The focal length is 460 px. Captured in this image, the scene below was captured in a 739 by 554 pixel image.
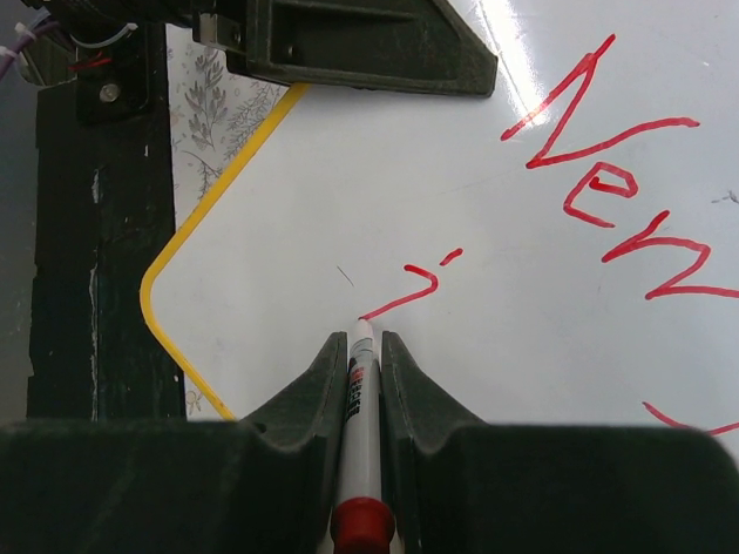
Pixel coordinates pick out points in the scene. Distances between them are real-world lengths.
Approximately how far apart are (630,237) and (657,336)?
3.7 centimetres

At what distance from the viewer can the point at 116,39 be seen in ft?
1.369

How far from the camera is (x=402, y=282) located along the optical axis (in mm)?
190

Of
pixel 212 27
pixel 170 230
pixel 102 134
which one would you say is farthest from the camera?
pixel 102 134

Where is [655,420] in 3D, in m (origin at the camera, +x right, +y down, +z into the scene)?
(0.106, 0.053, 0.169)

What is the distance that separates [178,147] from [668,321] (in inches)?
14.50

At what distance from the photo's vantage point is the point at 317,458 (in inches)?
2.49

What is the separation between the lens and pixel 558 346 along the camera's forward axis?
175 mm

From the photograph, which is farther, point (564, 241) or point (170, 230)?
point (170, 230)

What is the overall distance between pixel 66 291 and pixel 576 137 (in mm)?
373

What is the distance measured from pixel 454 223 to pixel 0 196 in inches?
16.49

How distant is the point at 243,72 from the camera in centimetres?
17.4

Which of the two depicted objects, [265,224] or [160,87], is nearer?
[265,224]

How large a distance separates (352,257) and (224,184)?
0.222 feet

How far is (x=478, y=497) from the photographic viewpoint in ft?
0.113

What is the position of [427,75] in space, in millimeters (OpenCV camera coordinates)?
(20, -71, 163)

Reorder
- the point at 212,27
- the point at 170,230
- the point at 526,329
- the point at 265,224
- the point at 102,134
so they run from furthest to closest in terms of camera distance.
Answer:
the point at 102,134 → the point at 170,230 → the point at 265,224 → the point at 526,329 → the point at 212,27

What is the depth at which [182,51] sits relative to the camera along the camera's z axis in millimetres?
418

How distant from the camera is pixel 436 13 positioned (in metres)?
0.157

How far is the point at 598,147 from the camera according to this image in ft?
0.523

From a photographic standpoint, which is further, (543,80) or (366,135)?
(366,135)

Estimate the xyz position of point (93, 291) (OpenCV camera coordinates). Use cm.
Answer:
(-21.4, 1.1, 35.5)

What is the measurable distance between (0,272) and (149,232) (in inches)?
5.15
